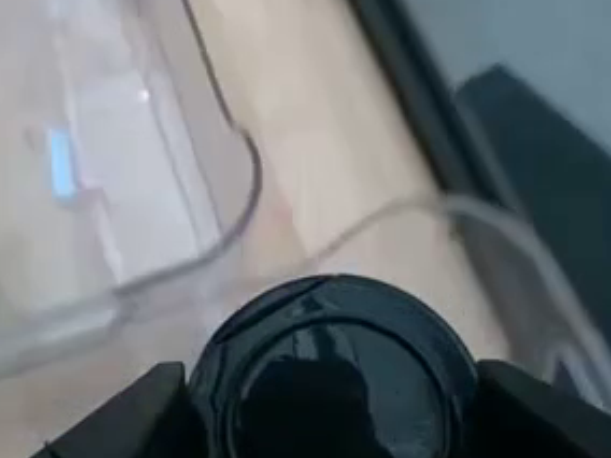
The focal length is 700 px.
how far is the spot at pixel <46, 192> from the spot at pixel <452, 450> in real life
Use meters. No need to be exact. 0.26m.
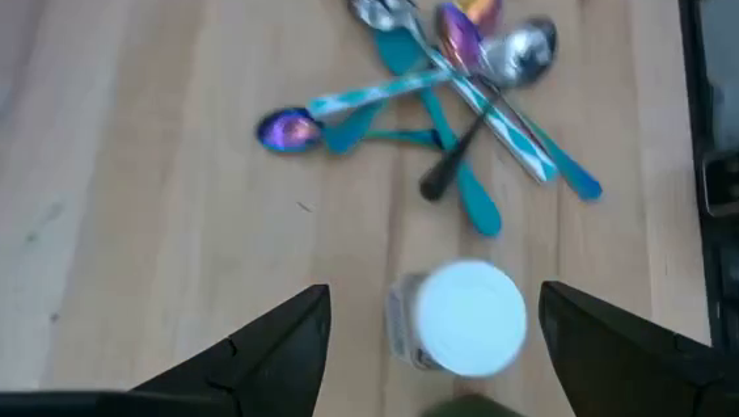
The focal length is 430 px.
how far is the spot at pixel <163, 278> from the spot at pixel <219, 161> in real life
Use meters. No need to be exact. 0.08m.
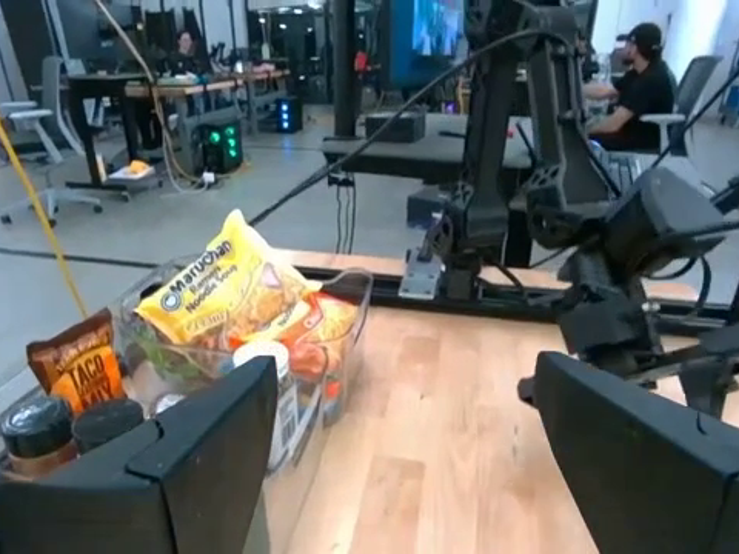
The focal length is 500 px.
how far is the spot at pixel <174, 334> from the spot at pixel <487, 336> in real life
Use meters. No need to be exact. 0.38m.
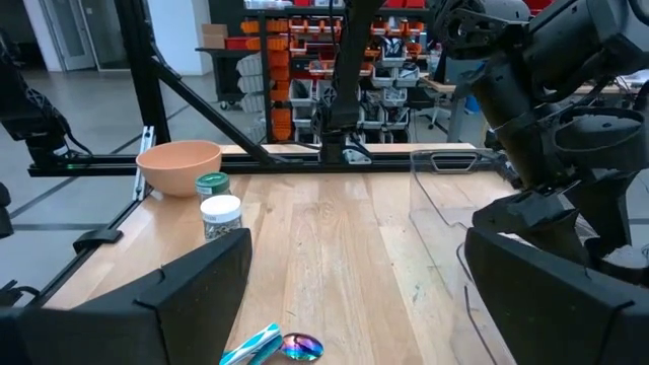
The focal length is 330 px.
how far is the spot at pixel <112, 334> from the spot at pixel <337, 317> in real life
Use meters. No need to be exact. 0.34m.
